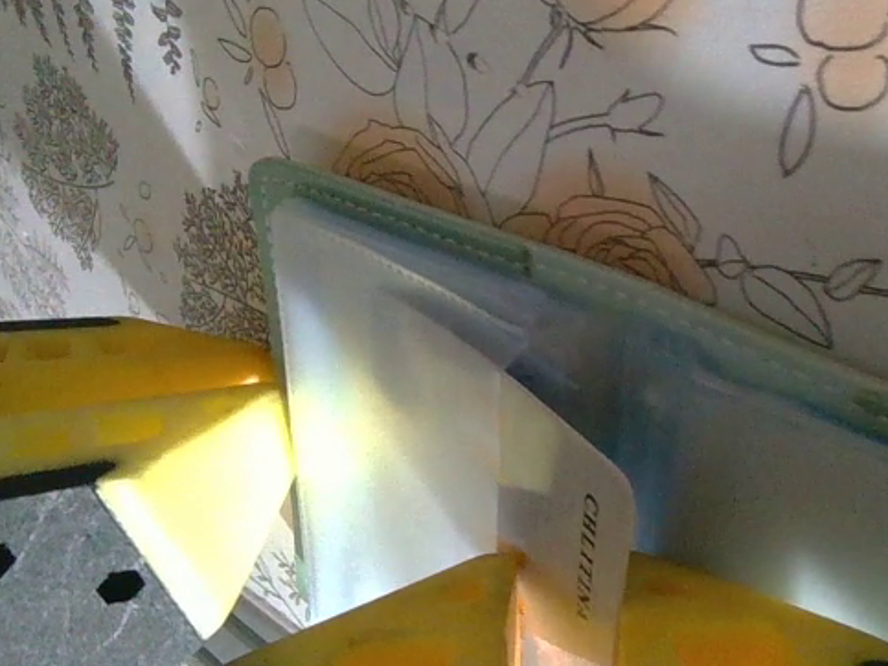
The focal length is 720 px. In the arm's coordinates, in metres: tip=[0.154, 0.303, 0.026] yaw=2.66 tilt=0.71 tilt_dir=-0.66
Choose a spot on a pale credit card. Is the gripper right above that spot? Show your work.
Pale credit card: pixel (578, 549)
Going straight down, the gripper lands at: (562, 589)
Error right in the picture ≈ 0.005 m
Error up in the picture ≈ 0.010 m
Picture right, in the arm's axes = (cos(yaw), sin(yaw)) = (cos(2.66), sin(2.66)) = (-0.886, 0.463)
Picture up, in the arm's axes = (-sin(yaw), cos(yaw)) = (-0.463, -0.886)
Move = error right × picture right + error up × picture up = 0.005 × (-0.886, 0.463) + 0.010 × (-0.463, -0.886) = (-0.009, -0.007) m
Target = tip + move = (0.154, 0.303) + (-0.009, -0.007) = (0.145, 0.296) m
Length of the move = √((-0.009)² + (-0.007)²) = 0.011 m
Lined up (within 0.02 m)? 0.011 < 0.02, so yes
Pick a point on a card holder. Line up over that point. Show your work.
Card holder: pixel (844, 482)
Going straight down, the gripper lands at: (562, 589)
Error right in the picture ≈ 0.030 m
Error up in the picture ≈ 0.022 m
Picture right, in the arm's axes = (cos(yaw), sin(yaw)) = (cos(2.66), sin(2.66)) = (-0.886, 0.463)
Picture up, in the arm's axes = (-sin(yaw), cos(yaw)) = (-0.463, -0.886)
Move = error right × picture right + error up × picture up = 0.030 × (-0.886, 0.463) + 0.022 × (-0.463, -0.886) = (-0.037, -0.006) m
Target = tip + move = (0.154, 0.303) + (-0.037, -0.006) = (0.117, 0.297) m
Length of the move = √((-0.037)² + (-0.006)²) = 0.037 m
Lined up already (within 0.02 m)? 0.037 ≥ 0.02, so no
